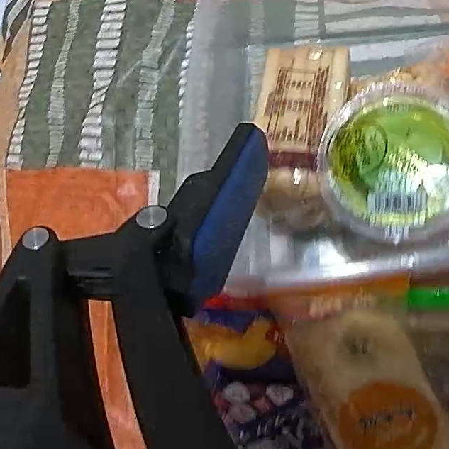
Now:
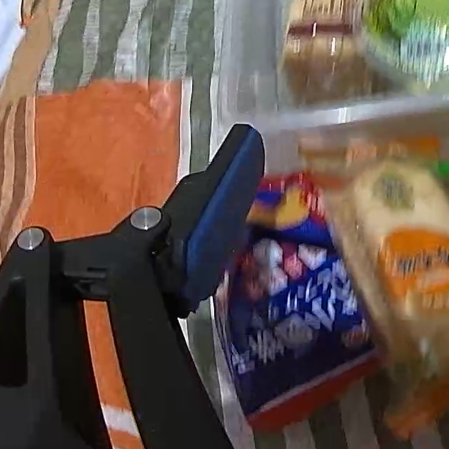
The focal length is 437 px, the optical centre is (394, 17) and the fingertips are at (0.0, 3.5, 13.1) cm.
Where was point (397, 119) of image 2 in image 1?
[362, 280]
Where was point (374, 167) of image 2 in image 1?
[339, 318]
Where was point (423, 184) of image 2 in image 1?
[389, 337]
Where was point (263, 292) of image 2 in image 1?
[234, 421]
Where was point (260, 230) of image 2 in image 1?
[228, 372]
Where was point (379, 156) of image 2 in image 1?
[344, 307]
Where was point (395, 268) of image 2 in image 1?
[356, 426]
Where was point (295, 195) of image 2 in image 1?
[262, 328]
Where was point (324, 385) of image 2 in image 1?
out of view
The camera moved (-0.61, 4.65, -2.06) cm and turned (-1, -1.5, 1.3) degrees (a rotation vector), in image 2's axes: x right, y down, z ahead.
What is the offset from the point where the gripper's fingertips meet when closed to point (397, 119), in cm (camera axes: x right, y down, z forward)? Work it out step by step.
Match in image 1: (362, 280)
Lens distortion: too large to triangulate
Depth ≈ 14.2 cm
Right of the camera = (x - centre x) * depth / focal length = (397 - 394) * 14.2 / 437 = 0.1 cm
Down from the camera = (y - centre y) * depth / focal length = (119 - 17) * 14.2 / 437 = 3.3 cm
From the fingertips = (right, down, depth) - fingertips = (0.1, 3.3, 14.2) - (0.0, 3.5, 13.1) = (0.1, -0.2, 1.1) cm
Between the fingers? maybe
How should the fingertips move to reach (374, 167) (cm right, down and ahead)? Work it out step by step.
Match in image 1: (339, 318)
Lens distortion: too large to triangulate
Depth ≈ 13.9 cm
Right of the camera ≈ -0.7 cm
Down from the camera ≈ 5.0 cm
From the fingertips = (right, down, depth) - fingertips = (-0.7, 5.0, 13.9) - (0.0, 3.5, 13.1) = (-0.7, 1.5, 0.8) cm
Between the fingers? maybe
